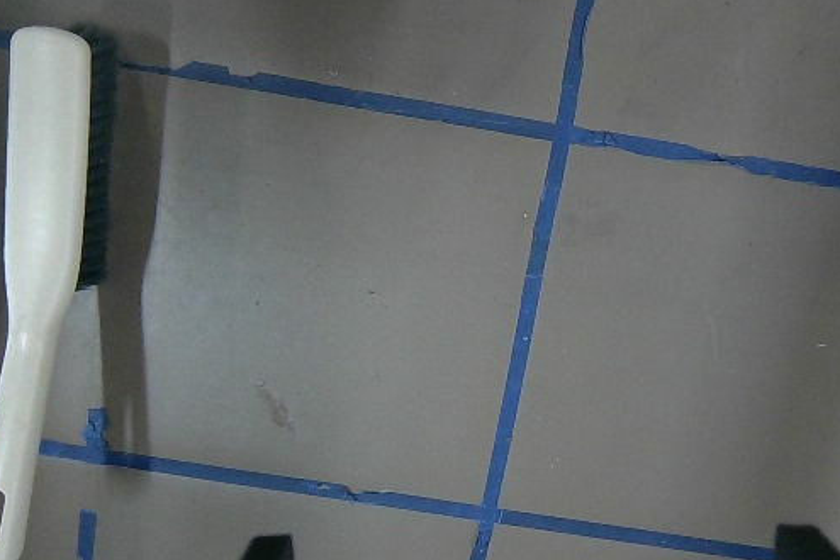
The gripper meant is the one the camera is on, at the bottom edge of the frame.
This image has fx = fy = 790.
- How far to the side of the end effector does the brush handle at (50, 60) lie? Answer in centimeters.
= left by 22.1
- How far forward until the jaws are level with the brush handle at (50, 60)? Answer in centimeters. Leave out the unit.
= 24.6
